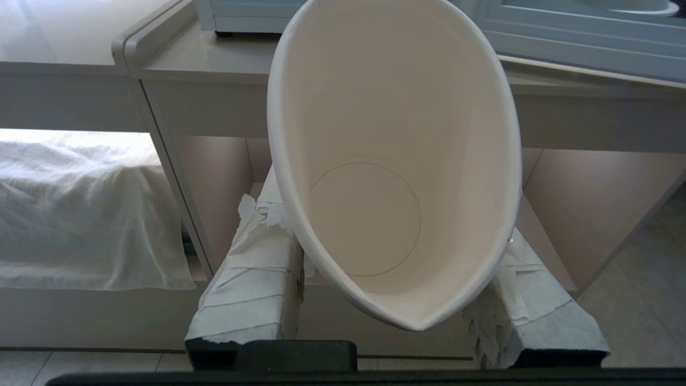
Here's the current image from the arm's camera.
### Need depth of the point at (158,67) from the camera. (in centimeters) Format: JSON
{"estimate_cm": 44.6}

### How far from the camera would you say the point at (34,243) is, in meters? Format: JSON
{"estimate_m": 0.780}

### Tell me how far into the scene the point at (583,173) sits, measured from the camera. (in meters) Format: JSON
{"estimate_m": 0.793}

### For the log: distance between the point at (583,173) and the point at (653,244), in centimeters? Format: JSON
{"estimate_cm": 106.7}

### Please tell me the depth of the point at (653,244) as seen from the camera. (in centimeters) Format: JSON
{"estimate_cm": 147.7}

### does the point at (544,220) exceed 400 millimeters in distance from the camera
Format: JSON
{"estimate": true}

